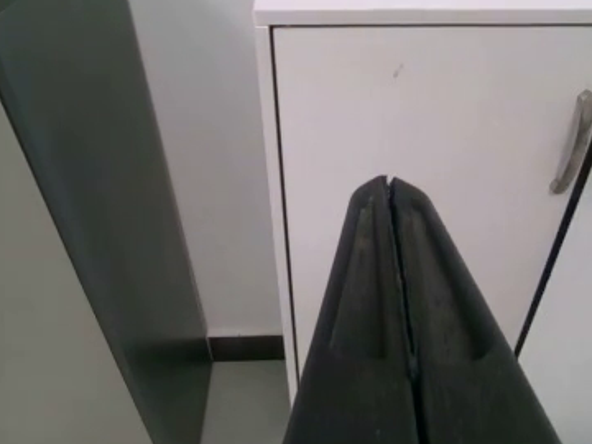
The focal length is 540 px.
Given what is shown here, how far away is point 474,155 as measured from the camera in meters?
0.374

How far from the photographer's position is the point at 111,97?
51.8 centimetres

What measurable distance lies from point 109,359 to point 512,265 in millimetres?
384

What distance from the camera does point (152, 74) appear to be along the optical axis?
2.026 feet

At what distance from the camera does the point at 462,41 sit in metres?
0.318

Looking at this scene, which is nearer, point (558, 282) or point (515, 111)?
point (515, 111)

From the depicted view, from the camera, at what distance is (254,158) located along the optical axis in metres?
0.687

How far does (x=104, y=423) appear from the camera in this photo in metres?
0.627

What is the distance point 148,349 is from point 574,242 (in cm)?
44.8

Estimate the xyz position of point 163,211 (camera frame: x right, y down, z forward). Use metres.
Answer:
(-0.158, -0.013, 0.681)

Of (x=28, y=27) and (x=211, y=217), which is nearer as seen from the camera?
(x=28, y=27)

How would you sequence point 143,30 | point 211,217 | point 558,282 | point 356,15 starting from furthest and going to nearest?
point 211,217
point 143,30
point 558,282
point 356,15

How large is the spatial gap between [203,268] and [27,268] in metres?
0.372

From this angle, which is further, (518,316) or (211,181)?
(211,181)

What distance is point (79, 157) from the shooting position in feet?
1.471

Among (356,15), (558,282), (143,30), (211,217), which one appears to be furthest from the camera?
(211,217)

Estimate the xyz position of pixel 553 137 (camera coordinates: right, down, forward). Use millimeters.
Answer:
(178, -59, 363)

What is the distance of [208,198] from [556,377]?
47.0 centimetres

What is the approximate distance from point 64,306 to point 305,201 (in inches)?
9.41

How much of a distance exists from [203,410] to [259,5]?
0.718 m

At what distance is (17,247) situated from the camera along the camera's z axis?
0.443 m

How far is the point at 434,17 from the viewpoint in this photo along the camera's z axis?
1.011ft

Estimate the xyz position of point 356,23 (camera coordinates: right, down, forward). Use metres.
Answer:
(0.035, -0.114, 0.311)
